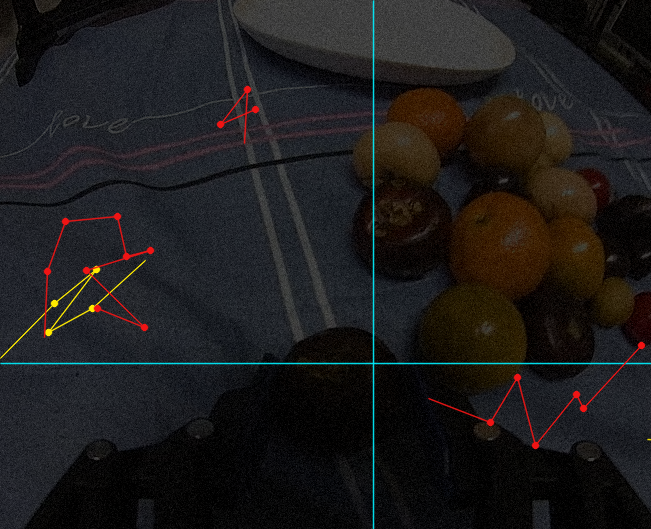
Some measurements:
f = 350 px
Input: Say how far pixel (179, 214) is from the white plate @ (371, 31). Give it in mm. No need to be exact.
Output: 260 mm
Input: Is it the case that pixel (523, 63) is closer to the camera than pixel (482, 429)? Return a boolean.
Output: False
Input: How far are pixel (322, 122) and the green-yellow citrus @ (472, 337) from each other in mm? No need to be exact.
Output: 153 mm
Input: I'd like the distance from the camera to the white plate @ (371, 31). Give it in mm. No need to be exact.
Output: 283 mm
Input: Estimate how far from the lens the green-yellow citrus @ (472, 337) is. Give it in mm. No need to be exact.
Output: 106 mm
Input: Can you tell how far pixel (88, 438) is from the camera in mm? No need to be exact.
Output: 100 mm
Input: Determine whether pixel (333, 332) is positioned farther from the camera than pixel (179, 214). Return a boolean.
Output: False
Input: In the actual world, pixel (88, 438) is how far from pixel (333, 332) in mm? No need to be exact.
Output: 104 mm
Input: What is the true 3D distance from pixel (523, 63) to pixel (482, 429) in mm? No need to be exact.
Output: 374 mm
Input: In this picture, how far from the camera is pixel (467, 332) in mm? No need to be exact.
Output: 107 mm
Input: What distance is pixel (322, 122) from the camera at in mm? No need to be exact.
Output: 201 mm
